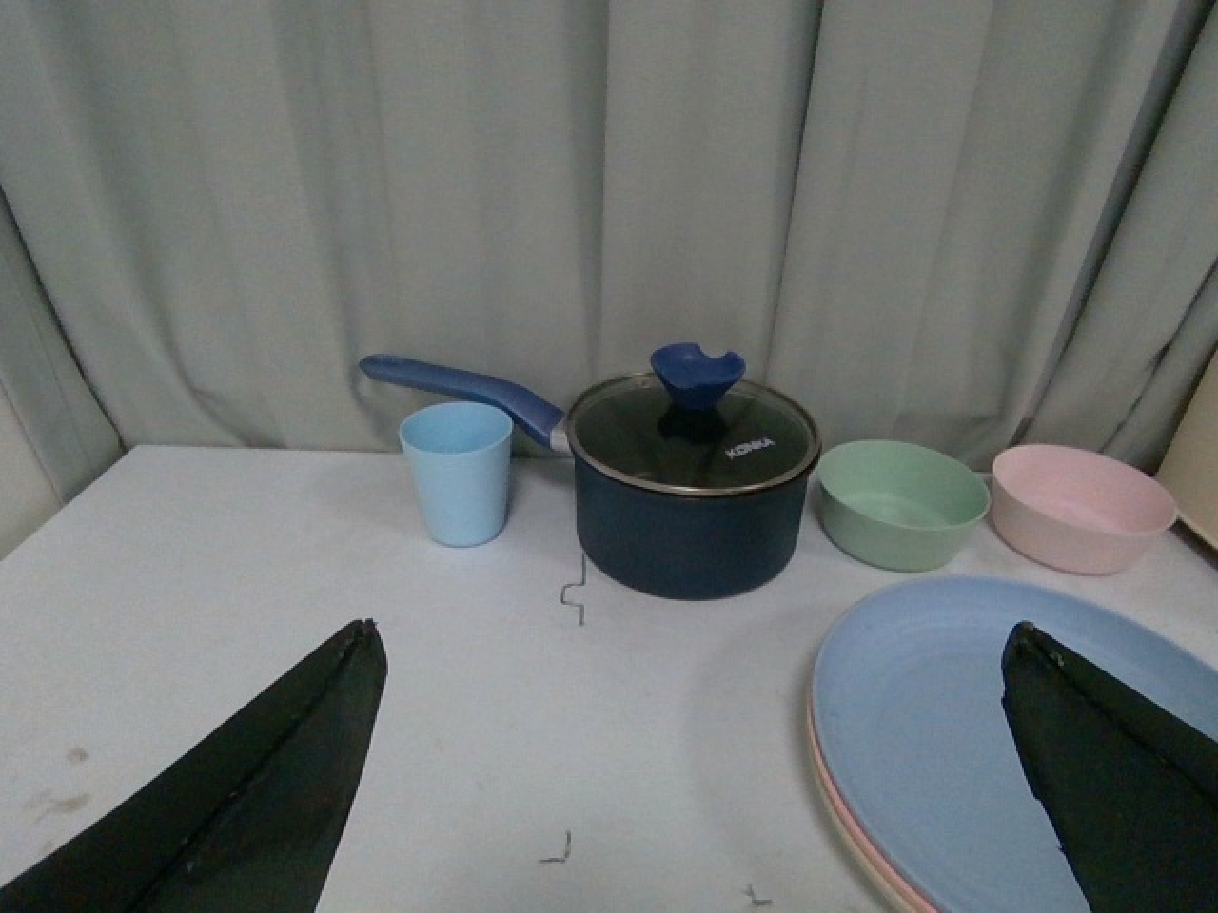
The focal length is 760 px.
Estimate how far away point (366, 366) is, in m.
0.586
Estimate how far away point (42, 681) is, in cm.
43.4
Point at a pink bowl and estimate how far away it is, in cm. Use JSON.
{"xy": [1097, 531], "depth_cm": 51.2}
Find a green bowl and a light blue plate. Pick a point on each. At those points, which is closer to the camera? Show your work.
Green bowl: at (903, 505), depth ≈ 60.2 cm
Light blue plate: at (906, 676), depth ≈ 43.4 cm
Comparison: 43.4 < 60.2
Answer: light blue plate
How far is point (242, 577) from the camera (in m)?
0.516
